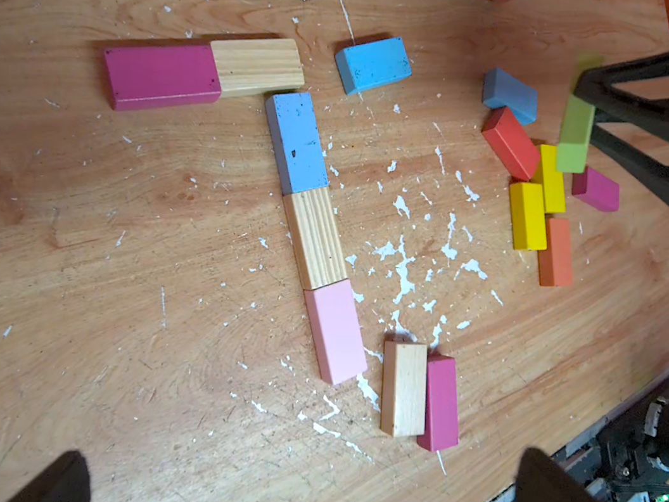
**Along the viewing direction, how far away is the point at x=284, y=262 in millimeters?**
It's 280 millimetres away.

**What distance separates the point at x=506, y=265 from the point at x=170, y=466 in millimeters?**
Roughly 309 millimetres in a straight line.

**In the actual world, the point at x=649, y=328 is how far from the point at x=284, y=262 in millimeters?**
The distance is about 466 millimetres.

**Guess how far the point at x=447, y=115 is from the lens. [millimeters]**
It's about 369 millimetres away.

